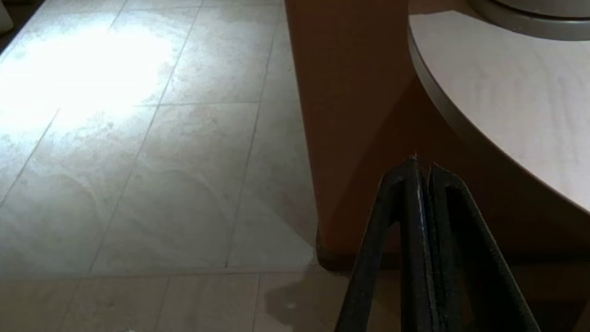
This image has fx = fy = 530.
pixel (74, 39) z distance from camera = 6 ft
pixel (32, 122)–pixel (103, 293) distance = 2 ft
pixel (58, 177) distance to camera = 4 ft
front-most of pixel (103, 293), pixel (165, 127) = pixel (103, 293)
